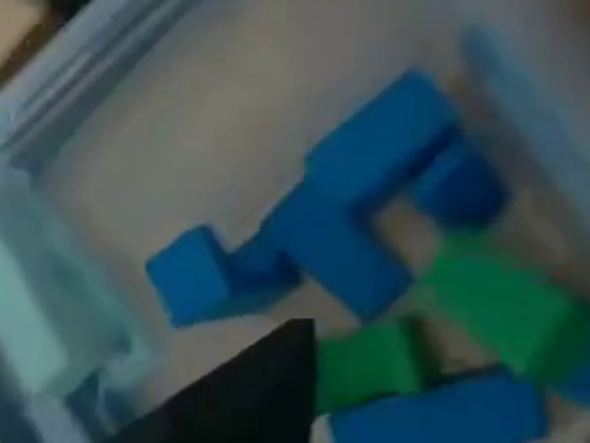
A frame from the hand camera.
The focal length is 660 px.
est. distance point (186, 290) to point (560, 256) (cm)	15
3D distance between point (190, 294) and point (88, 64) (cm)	11
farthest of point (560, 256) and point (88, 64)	point (560, 256)
